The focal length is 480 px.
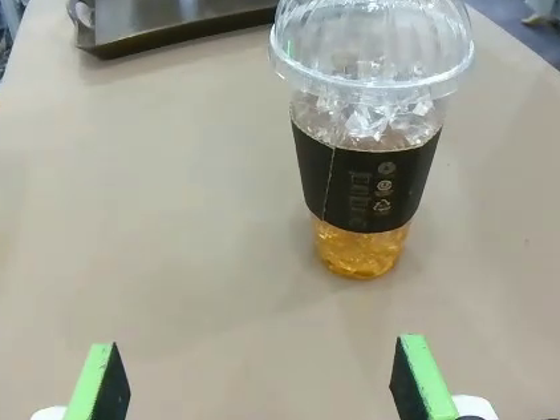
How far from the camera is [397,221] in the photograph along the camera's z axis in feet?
0.80

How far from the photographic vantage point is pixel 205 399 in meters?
0.24

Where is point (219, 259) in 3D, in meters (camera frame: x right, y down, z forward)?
(-0.039, 0.032, 0.306)

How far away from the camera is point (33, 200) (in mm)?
354

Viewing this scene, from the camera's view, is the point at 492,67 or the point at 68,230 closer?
the point at 68,230

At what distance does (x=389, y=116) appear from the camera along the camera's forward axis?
18.8cm

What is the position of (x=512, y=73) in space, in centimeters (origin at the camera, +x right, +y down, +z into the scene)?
(24.1, -14.2, 44.6)

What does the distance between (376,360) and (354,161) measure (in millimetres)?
114

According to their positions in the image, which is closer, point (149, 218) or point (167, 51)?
point (149, 218)

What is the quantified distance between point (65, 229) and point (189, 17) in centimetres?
33.1

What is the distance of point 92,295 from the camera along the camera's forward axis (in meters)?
0.29

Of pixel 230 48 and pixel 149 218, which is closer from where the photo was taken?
pixel 149 218

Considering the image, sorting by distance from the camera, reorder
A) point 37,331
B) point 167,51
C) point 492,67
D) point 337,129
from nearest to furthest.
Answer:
point 337,129 → point 37,331 → point 492,67 → point 167,51

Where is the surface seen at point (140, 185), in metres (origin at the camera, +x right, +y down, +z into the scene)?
(-0.107, -0.018, 0.357)

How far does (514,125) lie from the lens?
0.39 meters

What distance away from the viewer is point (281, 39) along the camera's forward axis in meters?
0.19

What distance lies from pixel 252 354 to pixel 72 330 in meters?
0.11

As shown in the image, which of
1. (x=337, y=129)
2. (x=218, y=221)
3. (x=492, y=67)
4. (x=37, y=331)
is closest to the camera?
(x=337, y=129)

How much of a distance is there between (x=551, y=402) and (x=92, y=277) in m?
0.29

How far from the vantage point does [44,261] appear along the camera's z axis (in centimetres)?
31.2

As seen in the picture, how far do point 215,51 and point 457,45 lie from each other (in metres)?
0.36

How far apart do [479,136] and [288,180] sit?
0.17 meters

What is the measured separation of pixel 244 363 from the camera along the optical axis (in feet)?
0.84
